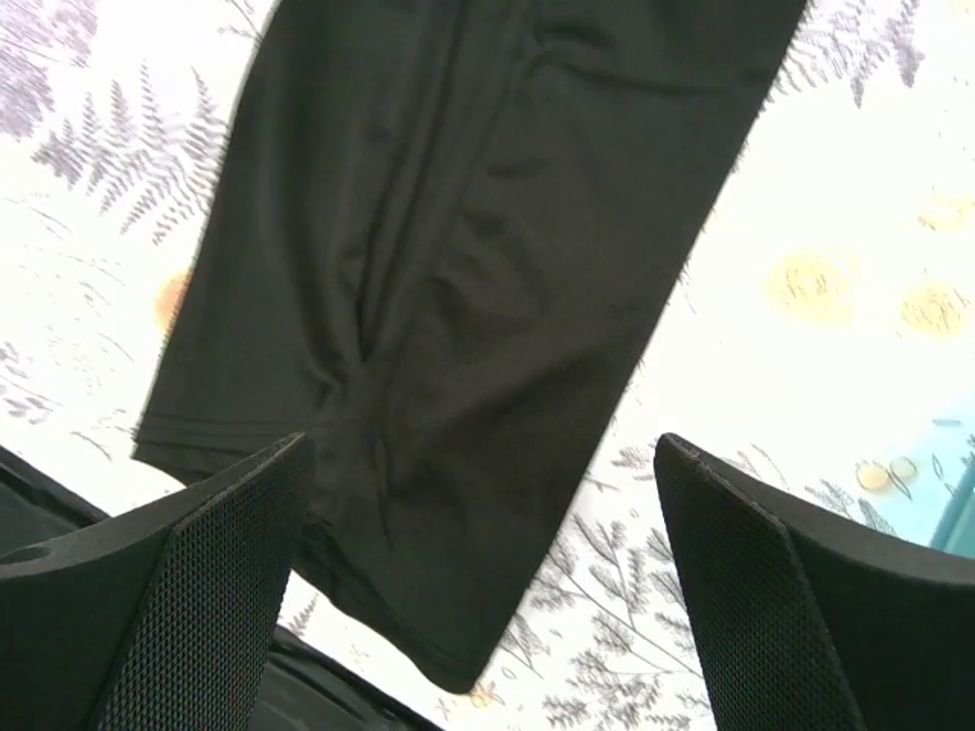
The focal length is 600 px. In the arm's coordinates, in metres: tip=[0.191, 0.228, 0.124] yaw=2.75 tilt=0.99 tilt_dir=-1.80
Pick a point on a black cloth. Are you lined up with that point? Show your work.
Black cloth: pixel (468, 189)
Going straight down, the gripper lands at: (548, 442)
Error right in the picture ≈ -0.035 m
Error up in the picture ≈ 0.113 m
Picture right, in the arm's axes = (cos(yaw), sin(yaw)) = (cos(2.75), sin(2.75)) = (-0.924, 0.382)
Picture up, in the arm's axes = (-sin(yaw), cos(yaw)) = (-0.382, -0.924)
Move = error right × picture right + error up × picture up = -0.035 × (-0.924, 0.382) + 0.113 × (-0.382, -0.924) = (-0.011, -0.118) m
Goal = tip + move = (0.191, 0.228) + (-0.011, -0.118) = (0.180, 0.110) m
Length of the move = √((-0.011)² + (-0.118)²) = 0.119 m
Lined up (within 0.02 m)? 0.119 ≥ 0.02, so no
